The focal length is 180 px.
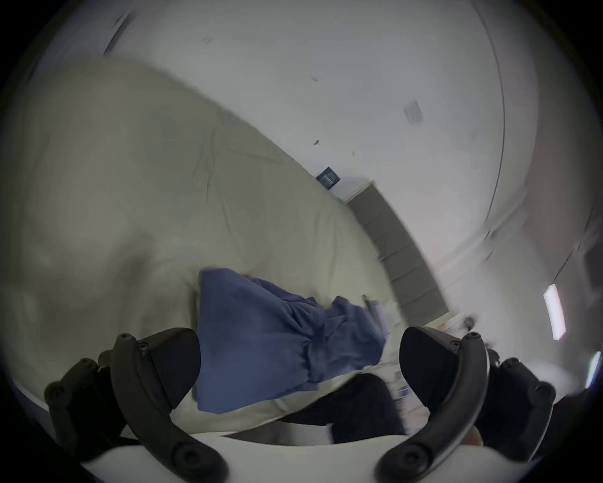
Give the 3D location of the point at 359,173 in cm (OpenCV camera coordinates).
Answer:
(48.0, -57.2, 136.2)

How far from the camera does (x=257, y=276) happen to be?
0.28 meters

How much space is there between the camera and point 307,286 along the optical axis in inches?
15.27

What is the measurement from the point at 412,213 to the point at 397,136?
984 millimetres

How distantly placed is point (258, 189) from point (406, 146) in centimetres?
140.0

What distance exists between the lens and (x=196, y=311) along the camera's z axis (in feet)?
0.54

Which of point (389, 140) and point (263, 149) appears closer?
point (263, 149)

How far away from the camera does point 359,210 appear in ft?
4.59

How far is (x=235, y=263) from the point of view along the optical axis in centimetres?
25.1

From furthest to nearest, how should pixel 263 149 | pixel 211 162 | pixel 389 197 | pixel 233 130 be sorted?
pixel 389 197 > pixel 263 149 > pixel 233 130 > pixel 211 162

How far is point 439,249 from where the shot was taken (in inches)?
78.32

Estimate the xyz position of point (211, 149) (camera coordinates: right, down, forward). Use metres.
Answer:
(-0.201, -0.207, 0.330)

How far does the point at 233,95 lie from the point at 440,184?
210.2 cm

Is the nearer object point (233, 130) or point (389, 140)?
point (233, 130)

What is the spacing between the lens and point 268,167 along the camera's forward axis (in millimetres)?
556

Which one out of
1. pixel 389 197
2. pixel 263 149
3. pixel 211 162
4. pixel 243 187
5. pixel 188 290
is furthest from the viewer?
pixel 389 197

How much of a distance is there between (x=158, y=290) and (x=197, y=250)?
0.08m

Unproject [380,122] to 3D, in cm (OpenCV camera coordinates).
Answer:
(56.4, -85.7, 101.8)

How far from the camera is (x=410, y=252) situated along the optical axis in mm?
1042

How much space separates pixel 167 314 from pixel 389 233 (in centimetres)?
129.4

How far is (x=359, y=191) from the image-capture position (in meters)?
1.50

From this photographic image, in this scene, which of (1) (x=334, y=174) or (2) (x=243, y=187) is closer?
(2) (x=243, y=187)

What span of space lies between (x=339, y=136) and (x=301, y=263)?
1058mm
